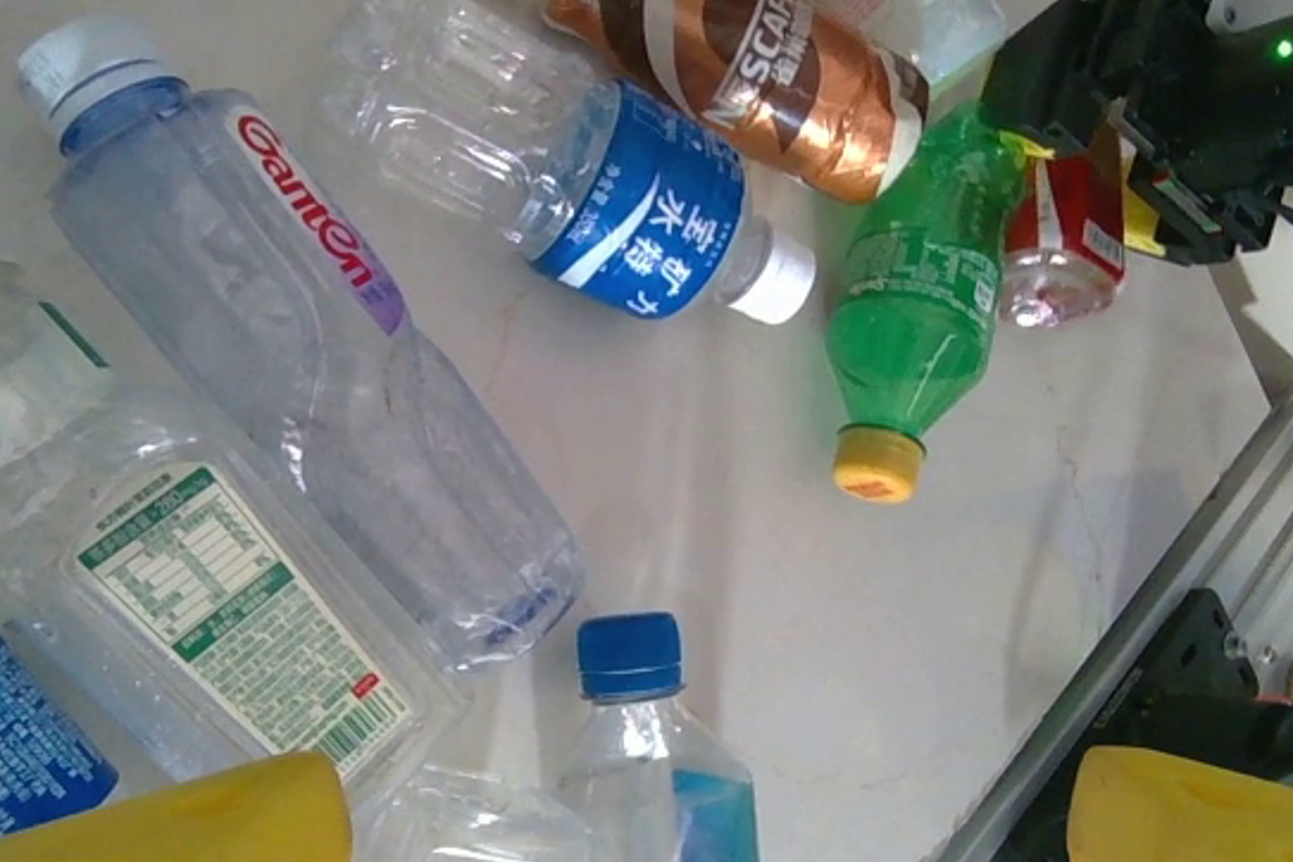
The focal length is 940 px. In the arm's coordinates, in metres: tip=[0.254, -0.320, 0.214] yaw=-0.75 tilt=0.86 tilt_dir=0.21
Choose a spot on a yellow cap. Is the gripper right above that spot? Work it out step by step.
Yellow cap: pixel (877, 465)
Spot straight below the gripper: (367, 727)
Offset right in the image ≈ 0.178 m
Offset up in the image ≈ 0.081 m
Image right, in the arm's axes = (cos(yaw), sin(yaw)) = (cos(-0.75), sin(-0.75)) = (0.732, -0.682)
Image up, in the arm's axes = (-sin(yaw), cos(yaw)) = (0.682, 0.732)
Move = offset right * image right + offset up * image up = 0.178 * (0.732, -0.682) + 0.081 * (0.682, 0.732) = (0.186, -0.062) m
Goal = tip + move = (0.254, -0.320) + (0.186, -0.062) = (0.440, -0.382) m
Length of the move = sqrt(0.186^2 + (-0.062)^2) = 0.196 m
Lined up (within 0.02 m)? 0.196 >= 0.02, so no
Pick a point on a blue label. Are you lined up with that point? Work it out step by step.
Blue label: pixel (644, 227)
Spot straight below the gripper: (367, 727)
Offset right in the image ≈ 0.069 m
Offset up in the image ≈ 0.134 m
Image right, in the arm's axes = (cos(yaw), sin(yaw)) = (cos(-0.75), sin(-0.75)) = (0.732, -0.682)
Image up, in the arm's axes = (-sin(yaw), cos(yaw)) = (0.682, 0.732)
Move = offset right * image right + offset up * image up = 0.069 * (0.732, -0.682) + 0.134 * (0.682, 0.732) = (0.142, 0.051) m
Goal = tip + move = (0.254, -0.320) + (0.142, 0.051) = (0.396, -0.269) m
Length of the move = sqrt(0.142^2 + 0.051^2) = 0.151 m
Lined up (within 0.02 m)? 0.151 >= 0.02, so no
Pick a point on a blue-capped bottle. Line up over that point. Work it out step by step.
Blue-capped bottle: pixel (656, 810)
Spot straight below the gripper: (367, 727)
Offset right in the image ≈ 0.087 m
Offset up in the image ≈ -0.027 m
Image right, in the arm's axes = (cos(yaw), sin(yaw)) = (cos(-0.75), sin(-0.75)) = (0.732, -0.682)
Image up, in the arm's axes = (-sin(yaw), cos(yaw)) = (0.682, 0.732)
Move = offset right * image right + offset up * image up = 0.087 * (0.732, -0.682) + (-0.027) * (0.682, 0.732) = (0.045, -0.079) m
Goal = tip + move = (0.254, -0.320) + (0.045, -0.079) = (0.299, -0.399) m
Length of the move = sqrt(0.045^2 + (-0.079)^2) = 0.091 m
Lined up before the move (within 0.02 m)? 0.091 >= 0.02, so no
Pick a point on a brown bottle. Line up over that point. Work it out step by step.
Brown bottle: pixel (727, 48)
Spot straight below the gripper: (367, 727)
Offset right in the image ≈ 0.105 m
Offset up in the image ≈ 0.211 m
Image right, in the arm's axes = (cos(yaw), sin(yaw)) = (cos(-0.75), sin(-0.75)) = (0.732, -0.682)
Image up, in the arm's axes = (-sin(yaw), cos(yaw)) = (0.682, 0.732)
Move = offset right * image right + offset up * image up = 0.105 * (0.732, -0.682) + 0.211 * (0.682, 0.732) = (0.221, 0.083) m
Goal = tip + move = (0.254, -0.320) + (0.221, 0.083) = (0.475, -0.237) m
Length of the move = sqrt(0.221^2 + 0.083^2) = 0.236 m
Lined up before the move (within 0.02 m)? 0.236 >= 0.02, so no
